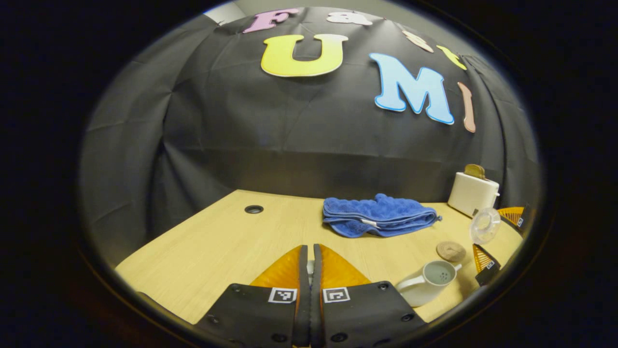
Distance of the spot at 316,173 relative to the spot at 346,292? In inches, please. Just the number. -> 18.9
Could you estimate how far the spot at 346,292 is from the camera? In inches, please. Just the number. -> 2.4
Let me know the depth of the spot at 228,79. In inches, please. Just the number. -> 16.7
the spot at 316,173 further than 30 inches from cam -> nope
